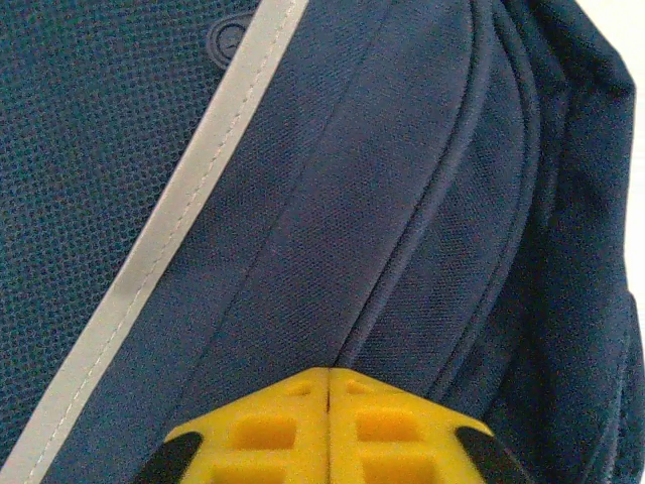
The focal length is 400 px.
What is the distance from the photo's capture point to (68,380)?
93 mm

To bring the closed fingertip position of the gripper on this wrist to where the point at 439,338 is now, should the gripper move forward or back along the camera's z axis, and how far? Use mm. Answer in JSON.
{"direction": "forward", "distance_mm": 24}

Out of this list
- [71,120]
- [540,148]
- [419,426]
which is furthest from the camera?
[540,148]

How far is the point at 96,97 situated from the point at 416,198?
0.269ft

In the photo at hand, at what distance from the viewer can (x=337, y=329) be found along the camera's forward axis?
0.339 ft

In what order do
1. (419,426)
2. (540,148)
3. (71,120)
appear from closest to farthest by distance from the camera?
(419,426), (71,120), (540,148)

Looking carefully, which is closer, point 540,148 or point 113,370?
point 113,370

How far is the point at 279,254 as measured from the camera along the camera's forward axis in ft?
0.325

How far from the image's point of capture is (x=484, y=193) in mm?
117

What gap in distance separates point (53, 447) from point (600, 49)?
17.8 centimetres

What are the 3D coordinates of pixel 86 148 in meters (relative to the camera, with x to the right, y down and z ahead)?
(-0.056, -0.022, 0.093)

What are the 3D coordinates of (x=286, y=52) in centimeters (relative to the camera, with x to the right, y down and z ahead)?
(-0.9, -4.5, 9.5)

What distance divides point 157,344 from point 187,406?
0.055ft

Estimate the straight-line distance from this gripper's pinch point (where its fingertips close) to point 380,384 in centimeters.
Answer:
1.7

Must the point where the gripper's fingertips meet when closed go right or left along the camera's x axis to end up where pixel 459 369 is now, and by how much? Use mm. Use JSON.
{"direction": "right", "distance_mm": 41}

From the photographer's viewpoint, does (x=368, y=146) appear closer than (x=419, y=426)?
No

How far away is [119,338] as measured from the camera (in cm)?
9.3

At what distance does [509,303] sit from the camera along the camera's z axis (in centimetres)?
12.5

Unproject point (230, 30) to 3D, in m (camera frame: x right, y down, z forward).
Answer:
(-0.022, -0.050, 0.093)

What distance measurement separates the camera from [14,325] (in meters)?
0.092

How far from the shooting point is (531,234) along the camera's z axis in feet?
0.407

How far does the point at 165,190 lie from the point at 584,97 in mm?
123

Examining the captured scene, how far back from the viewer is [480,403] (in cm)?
12.6

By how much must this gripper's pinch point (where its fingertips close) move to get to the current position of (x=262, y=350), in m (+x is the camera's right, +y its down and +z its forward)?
(-0.017, -0.008, 0.004)

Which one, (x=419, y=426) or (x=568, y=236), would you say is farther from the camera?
(x=568, y=236)

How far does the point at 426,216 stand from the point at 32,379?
0.105m

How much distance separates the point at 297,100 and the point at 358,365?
0.239ft
